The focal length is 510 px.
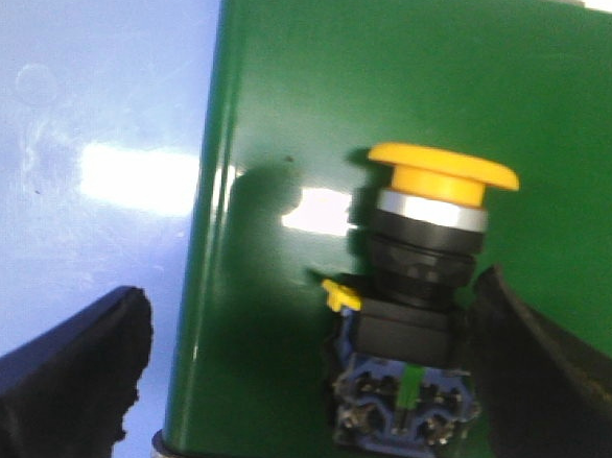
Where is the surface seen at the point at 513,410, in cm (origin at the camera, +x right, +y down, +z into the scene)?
(3.7, 3.3, 9.4)

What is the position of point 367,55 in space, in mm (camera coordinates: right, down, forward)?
(18, -52, 152)

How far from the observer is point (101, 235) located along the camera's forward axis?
211 mm

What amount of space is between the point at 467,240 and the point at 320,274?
1.80 inches

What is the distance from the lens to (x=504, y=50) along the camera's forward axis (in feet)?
0.51

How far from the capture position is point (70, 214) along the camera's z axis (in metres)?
0.21

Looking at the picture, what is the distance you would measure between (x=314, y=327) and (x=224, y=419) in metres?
0.04

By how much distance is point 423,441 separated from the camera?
0.14 meters

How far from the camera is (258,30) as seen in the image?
5.86 inches

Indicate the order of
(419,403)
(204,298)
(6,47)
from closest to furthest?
(419,403), (204,298), (6,47)

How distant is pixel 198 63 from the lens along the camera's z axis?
0.690ft

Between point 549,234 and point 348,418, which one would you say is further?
point 549,234

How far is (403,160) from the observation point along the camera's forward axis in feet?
0.43

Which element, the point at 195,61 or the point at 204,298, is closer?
the point at 204,298

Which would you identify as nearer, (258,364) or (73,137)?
(258,364)

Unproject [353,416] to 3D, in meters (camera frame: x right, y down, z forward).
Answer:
(0.012, 0.048, 0.134)

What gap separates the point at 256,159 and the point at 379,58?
0.05 meters

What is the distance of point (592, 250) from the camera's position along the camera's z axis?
6.38 inches

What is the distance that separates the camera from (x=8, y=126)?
20.6cm

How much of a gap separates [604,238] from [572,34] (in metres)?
0.07

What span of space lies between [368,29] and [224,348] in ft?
0.34

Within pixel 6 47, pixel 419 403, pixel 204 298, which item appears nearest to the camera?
pixel 419 403

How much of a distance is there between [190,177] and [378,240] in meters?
0.10
